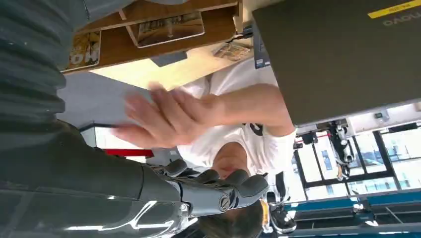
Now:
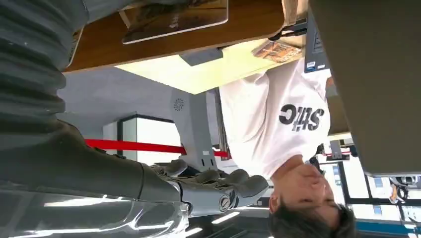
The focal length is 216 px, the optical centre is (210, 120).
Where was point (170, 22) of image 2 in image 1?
[167, 33]
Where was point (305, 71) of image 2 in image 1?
[256, 67]
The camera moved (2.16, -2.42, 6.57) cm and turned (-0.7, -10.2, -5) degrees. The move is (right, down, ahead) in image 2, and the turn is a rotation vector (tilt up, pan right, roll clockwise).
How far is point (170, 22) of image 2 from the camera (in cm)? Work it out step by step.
Match in image 1: (167, 33)
Lens distortion: small
Corrected for the turn = (167, 33) rotated by (0.7, 10.2, 5) degrees = (214, 30)
Disparity in x = 214 − 170 = 44 px
Pixels from centre = 214 − 210 = 4 px
Depth = (focal length × move right − pixels from centre × move ahead) / disparity = (216 × 2.16 − 4 × 6.57) / 44 = (466.56 − 26.28) / 44 = 440.28 / 44 = 10.0 cm
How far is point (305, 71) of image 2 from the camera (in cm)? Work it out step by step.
Match in image 1: (256, 67)
Lens distortion: small
Corrected for the turn = (256, 67) rotated by (0.7, 10.2, 5) degrees = (303, 67)
Disparity in y = 67 − 71 = -4 px, too small to triangulate
Depth by eye ≈ 49.5 cm
